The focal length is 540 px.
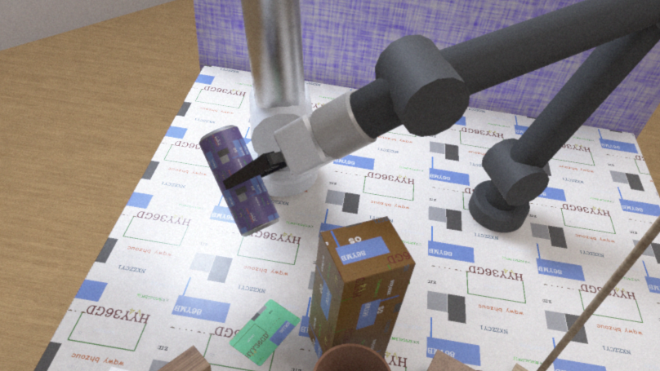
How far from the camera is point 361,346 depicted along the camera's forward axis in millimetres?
606

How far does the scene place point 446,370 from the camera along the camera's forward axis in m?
0.65

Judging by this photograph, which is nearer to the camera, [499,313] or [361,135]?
[361,135]

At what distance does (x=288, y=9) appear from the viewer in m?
0.69

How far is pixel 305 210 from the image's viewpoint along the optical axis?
2.869 feet

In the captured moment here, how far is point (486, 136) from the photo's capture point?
41.54 inches

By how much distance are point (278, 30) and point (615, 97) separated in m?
0.72

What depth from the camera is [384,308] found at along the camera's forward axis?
1.975 feet

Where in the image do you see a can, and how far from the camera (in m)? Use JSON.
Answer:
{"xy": [246, 194], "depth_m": 0.654}

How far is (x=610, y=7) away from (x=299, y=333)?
0.55 metres

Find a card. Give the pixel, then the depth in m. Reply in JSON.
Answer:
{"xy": [265, 332], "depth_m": 0.715}

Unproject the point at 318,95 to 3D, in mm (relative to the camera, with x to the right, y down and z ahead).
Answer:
(-22, -181, 1098)

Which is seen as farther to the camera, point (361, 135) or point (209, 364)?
point (209, 364)

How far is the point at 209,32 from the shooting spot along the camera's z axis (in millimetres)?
1083

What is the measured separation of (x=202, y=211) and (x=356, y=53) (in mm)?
449

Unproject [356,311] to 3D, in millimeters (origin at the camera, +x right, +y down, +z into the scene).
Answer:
(29, 136, 581)

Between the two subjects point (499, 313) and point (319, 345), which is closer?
point (319, 345)

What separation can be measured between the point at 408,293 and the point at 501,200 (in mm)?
219

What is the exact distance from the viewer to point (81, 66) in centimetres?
261.8

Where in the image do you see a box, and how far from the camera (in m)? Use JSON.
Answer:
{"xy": [358, 285], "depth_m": 0.545}
